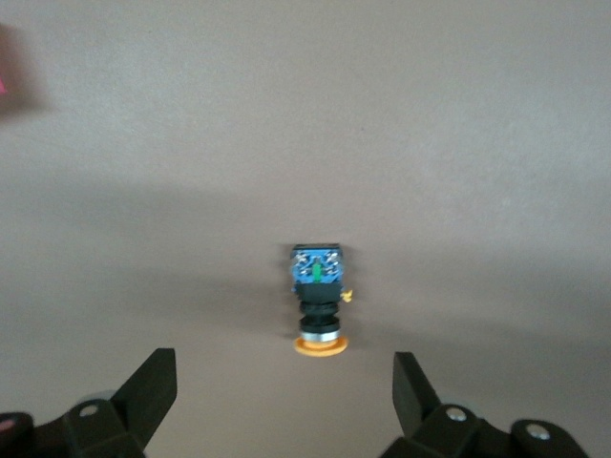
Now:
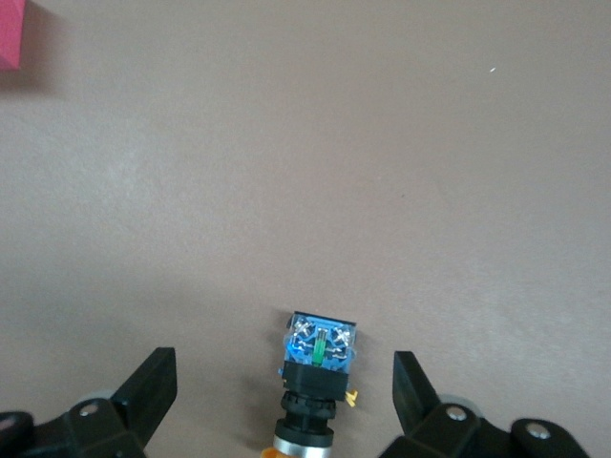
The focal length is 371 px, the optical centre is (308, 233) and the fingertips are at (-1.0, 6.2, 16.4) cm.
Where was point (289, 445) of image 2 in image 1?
[310, 335]
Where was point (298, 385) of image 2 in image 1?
[308, 297]
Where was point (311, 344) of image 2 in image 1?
[310, 268]
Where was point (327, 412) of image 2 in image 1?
[332, 309]
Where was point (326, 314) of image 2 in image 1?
[317, 240]
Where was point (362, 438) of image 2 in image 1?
[361, 317]
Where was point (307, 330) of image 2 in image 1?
[305, 259]
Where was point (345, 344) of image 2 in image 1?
[335, 263]
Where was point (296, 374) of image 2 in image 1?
[304, 291]
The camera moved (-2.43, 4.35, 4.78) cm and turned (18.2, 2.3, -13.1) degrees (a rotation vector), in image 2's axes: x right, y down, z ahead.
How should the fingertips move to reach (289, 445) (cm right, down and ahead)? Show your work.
Match in image 1: (310, 335)
Lens distortion: small
Without the rotation = (310, 335) rotated by (-18.2, -2.3, 13.1) degrees = (252, 474)
Parallax in x = 252 - 289 = -37 px
Pixels from centre = 252 - 308 = -56 px
Depth = (focal length * move right - pixels from centre * move ahead) / parallax = (371 * (-2.43) - (-56) * 4.78) / (-37) = (-901.53 - (-267.68)) / (-37) = -633.85 / (-37) = 17.1 cm
Right of the camera = (x - centre x) * depth / focal length = (289 - 308) * 17.1 / 371 = -0.9 cm
Down from the camera = (y - centre y) * depth / focal length = (445 - 233) * 17.1 / 371 = 9.8 cm
Offset = (right, down, depth) - fingertips = (-0.9, 9.8, 17.1) - (-1.0, 6.2, 16.4) = (0.1, 3.6, 0.7) cm
Would the fingertips close on that exact spot? no
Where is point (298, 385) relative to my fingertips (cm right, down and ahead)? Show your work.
Match in image 1: (308, 297)
Lens distortion: small
Without the rotation = (308, 297) rotated by (-18.2, -2.3, 13.1) degrees = (261, 425)
Parallax in y = 425 - 385 = 40 px
Pixels from centre = 425 - 233 = 192 px
Depth = (focal length * move down - pixels from centre * move ahead) / parallax = (371 * 4.35 - 192 * 4.78) / 40 = (1613.85 - 917.76) / 40 = 696.09 / 40 = 17.4 cm
Right of the camera = (x - centre x) * depth / focal length = (298 - 308) * 17.4 / 371 = -0.5 cm
Down from the camera = (y - centre y) * depth / focal length = (385 - 233) * 17.4 / 371 = 7.1 cm
Offset = (right, down, depth) - fingertips = (-0.5, 7.1, 17.4) - (-1.0, 6.2, 16.4) = (0.5, 0.9, 1.0) cm
Would the fingertips close on that exact spot? maybe
